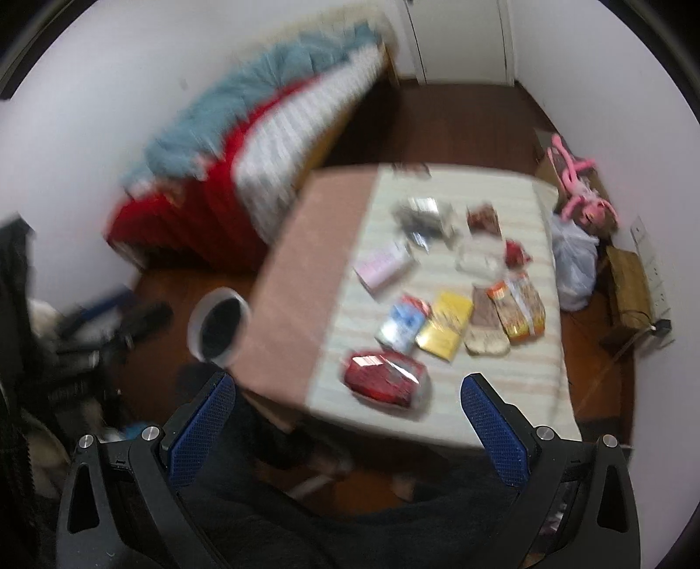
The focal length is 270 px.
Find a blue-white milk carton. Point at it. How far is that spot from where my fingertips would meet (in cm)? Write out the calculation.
Where the fingertips would meet: pixel (349, 372), depth ~ 12.9 cm
Blue-white milk carton: pixel (403, 324), depth ~ 40.0 cm
Ahead = object depth - fingertip depth = 40.0 - 12.9 = 27.1 cm
Right of the fingertips ~ 8.3 cm
Down from the fingertips ~ 0.4 cm
Total distance = sqrt(ahead**2 + right**2 + down**2) = sqrt(27.1**2 + 8.3**2 + 0.4**2) = 28.3 cm
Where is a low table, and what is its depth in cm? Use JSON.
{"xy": [302, 280], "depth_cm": 54.5}
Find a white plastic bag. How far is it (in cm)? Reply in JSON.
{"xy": [571, 262], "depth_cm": 69.8}
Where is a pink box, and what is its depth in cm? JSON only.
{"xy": [383, 267], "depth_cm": 45.7}
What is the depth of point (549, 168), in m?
0.81
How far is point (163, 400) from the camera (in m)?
1.06
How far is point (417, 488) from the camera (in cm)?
46.7
